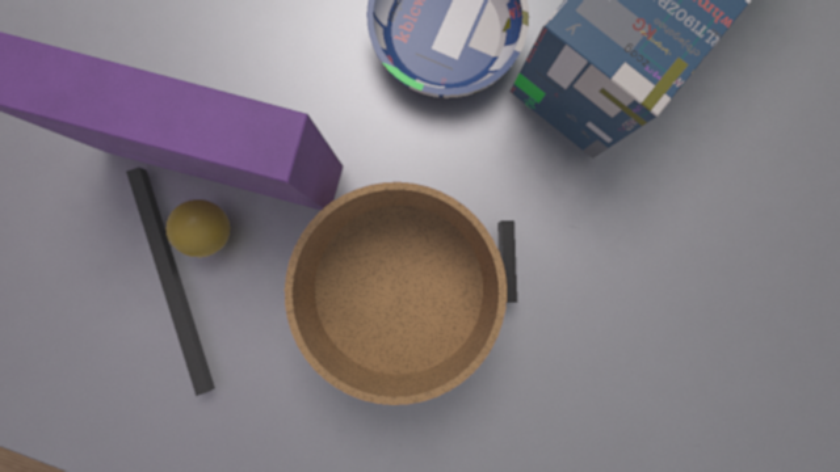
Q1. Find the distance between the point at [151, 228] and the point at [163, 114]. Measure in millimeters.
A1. Approximately 147 mm

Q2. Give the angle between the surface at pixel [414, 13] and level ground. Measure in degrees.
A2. Approximately 0°

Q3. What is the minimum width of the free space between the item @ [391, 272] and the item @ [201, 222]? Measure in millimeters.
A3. Approximately 62 mm

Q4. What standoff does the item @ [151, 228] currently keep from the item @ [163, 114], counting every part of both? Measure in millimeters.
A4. Approximately 5 mm

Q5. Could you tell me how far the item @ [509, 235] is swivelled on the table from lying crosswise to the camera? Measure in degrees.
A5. Approximately 89°

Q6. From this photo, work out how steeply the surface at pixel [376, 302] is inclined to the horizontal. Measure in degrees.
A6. Approximately 0°

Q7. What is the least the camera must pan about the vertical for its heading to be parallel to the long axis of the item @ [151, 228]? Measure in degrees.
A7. Approximately 24°

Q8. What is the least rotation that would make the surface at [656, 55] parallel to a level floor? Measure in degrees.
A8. Approximately 0°

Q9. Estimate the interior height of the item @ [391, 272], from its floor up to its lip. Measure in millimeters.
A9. Approximately 60 mm

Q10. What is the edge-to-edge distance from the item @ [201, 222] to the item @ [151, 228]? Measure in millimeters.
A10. Approximately 13 mm

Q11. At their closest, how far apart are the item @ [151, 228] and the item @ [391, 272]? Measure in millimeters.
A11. Approximately 87 mm

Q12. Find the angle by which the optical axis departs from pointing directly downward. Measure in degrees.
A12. Approximately 4°

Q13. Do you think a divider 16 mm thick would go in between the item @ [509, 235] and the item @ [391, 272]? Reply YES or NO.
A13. NO

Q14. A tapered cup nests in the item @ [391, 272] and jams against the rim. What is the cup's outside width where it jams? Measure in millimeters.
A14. Approximately 132 mm

